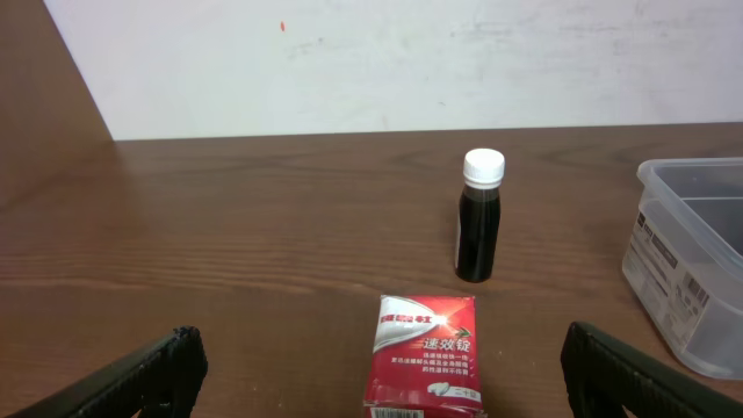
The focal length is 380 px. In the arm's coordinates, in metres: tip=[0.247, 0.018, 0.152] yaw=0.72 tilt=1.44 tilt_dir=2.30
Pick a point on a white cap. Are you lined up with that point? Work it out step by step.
White cap: pixel (483, 160)
Spot straight below the gripper: below the image
Offset right in the image ≈ 0.078 m
Offset up in the image ≈ 0.187 m
Image right, in the arm's axes = (cos(yaw), sin(yaw)) = (cos(0.72), sin(0.72)) = (0.752, 0.659)
Image up, in the arm's axes = (-sin(yaw), cos(yaw)) = (-0.659, 0.752)
Move = offset right × image right + offset up × image up = 0.078 × (0.752, 0.659) + 0.187 × (-0.659, 0.752) = (-0.065, 0.192) m
New position = tip + move = (0.247, 0.018) + (-0.065, 0.192) = (0.182, 0.210) m
Distance to move = √((-0.065)² + 0.192²) = 0.203 m
Lined up (within 0.02 m)? 0.203 ≥ 0.02, so no
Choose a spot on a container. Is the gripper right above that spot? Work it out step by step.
Container: pixel (682, 265)
Spot straight below the gripper: below the image
Offset right in the image ≈ 0.189 m
Offset up in the image ≈ 0.115 m
Image right, in the arm's axes = (cos(yaw), sin(yaw)) = (cos(0.72), sin(0.72)) = (0.752, 0.659)
Image up, in the arm's axes = (-sin(yaw), cos(yaw)) = (-0.659, 0.752)
Move = offset right × image right + offset up × image up = 0.189 × (0.752, 0.659) + 0.115 × (-0.659, 0.752) = (0.066, 0.211) m
New position = tip + move = (0.247, 0.018) + (0.066, 0.211) = (0.313, 0.229) m
Distance to move = √(0.066² + 0.211²) = 0.221 m
Lined up (within 0.02 m)? 0.221 ≥ 0.02, so no
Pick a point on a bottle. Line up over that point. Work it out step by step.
Bottle: pixel (478, 224)
Spot straight below the gripper: below the image
Offset right in the image ≈ 0.078 m
Offset up in the image ≈ 0.182 m
Image right, in the arm's axes = (cos(yaw), sin(yaw)) = (cos(0.72), sin(0.72)) = (0.752, 0.659)
Image up, in the arm's axes = (-sin(yaw), cos(yaw)) = (-0.659, 0.752)
Move = offset right × image right + offset up × image up = 0.078 × (0.752, 0.659) + 0.182 × (-0.659, 0.752) = (-0.061, 0.188) m
New position = tip + move = (0.247, 0.018) + (-0.061, 0.188) = (0.186, 0.206) m
Distance to move = √((-0.061)² + 0.188²) = 0.198 m
Lined up already (within 0.02 m)? 0.198 ≥ 0.02, so no
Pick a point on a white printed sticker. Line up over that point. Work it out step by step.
White printed sticker: pixel (669, 290)
Spot straight below the gripper: below the image
Offset right in the image ≈ 0.192 m
Offset up in the image ≈ 0.117 m
Image right, in the arm's axes = (cos(yaw), sin(yaw)) = (cos(0.72), sin(0.72)) = (0.752, 0.659)
Image up, in the arm's axes = (-sin(yaw), cos(yaw)) = (-0.659, 0.752)
Move = offset right × image right + offset up × image up = 0.192 × (0.752, 0.659) + 0.117 × (-0.659, 0.752) = (0.067, 0.215) m
New position = tip + move = (0.247, 0.018) + (0.067, 0.215) = (0.314, 0.233) m
Distance to move = √(0.067² + 0.215²) = 0.225 m
Lined up already (within 0.02 m)? 0.225 ≥ 0.02, so no
